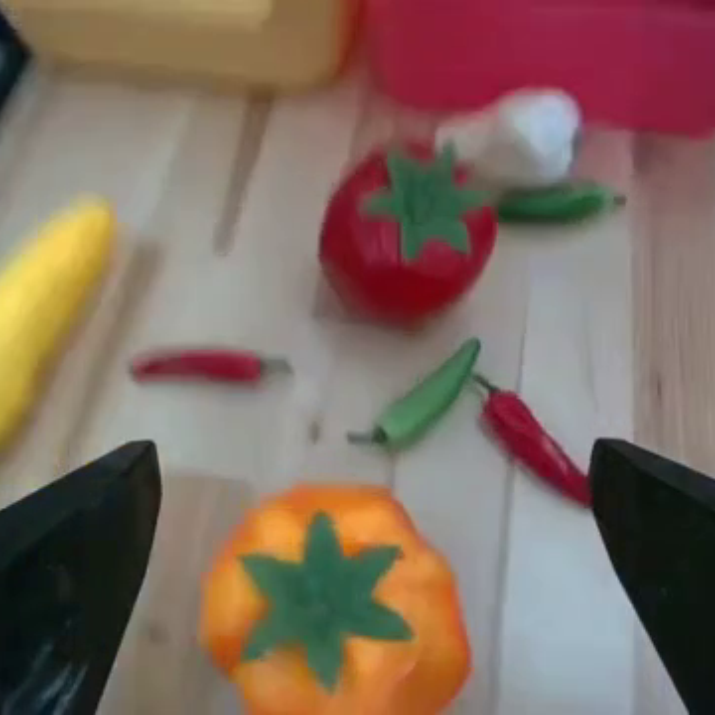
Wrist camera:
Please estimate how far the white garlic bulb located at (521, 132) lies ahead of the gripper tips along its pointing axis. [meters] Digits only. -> 0.194
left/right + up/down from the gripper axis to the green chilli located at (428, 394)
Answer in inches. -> 1.3 to the right; 1.7 down
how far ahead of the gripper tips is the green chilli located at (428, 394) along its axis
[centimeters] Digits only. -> 13.3
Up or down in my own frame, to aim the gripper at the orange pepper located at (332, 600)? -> down
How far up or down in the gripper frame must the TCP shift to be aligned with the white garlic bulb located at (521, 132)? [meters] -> 0.050 up
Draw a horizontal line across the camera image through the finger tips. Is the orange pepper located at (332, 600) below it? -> Yes
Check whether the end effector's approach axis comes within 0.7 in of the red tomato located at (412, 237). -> No
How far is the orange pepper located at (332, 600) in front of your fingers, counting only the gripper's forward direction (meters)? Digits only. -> 0.043
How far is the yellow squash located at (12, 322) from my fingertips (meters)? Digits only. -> 0.192
